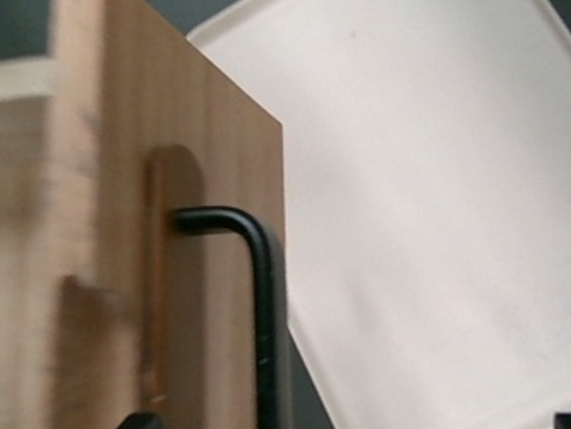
Identify whichever of the handle located at (x=268, y=369) and the point at (x=239, y=402) lies farther from the camera. point at (x=239, y=402)
Of the two, the point at (x=182, y=187) and the point at (x=520, y=239), which one is farther back? point at (x=520, y=239)
Please tell me the depth of the point at (x=566, y=186) as seen from the camera. [centimeters] Number only. 42.2
Estimate the camera's range to the point at (x=400, y=170). [centimeters] Number only. 46.4
I want to know how far the point at (x=400, y=170) is from the handle located at (x=268, y=369). [centimeters] Number only. 31.1
